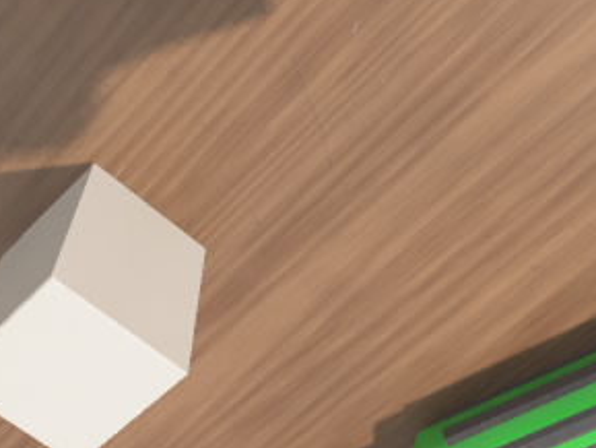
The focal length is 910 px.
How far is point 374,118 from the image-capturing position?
180 millimetres

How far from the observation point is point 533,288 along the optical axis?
0.20 metres

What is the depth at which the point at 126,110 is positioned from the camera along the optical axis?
17.8 centimetres

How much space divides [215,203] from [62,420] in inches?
2.04

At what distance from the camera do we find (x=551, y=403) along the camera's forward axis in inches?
8.01

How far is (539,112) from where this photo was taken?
0.589 feet

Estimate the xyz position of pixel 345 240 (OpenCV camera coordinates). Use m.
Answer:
(0.010, 0.003, 0.196)

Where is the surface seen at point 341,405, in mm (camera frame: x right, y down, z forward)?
(10, 42, 222)

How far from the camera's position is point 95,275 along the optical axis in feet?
0.53

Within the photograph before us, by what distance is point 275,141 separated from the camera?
0.18 metres

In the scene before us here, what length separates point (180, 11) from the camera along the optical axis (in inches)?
6.58
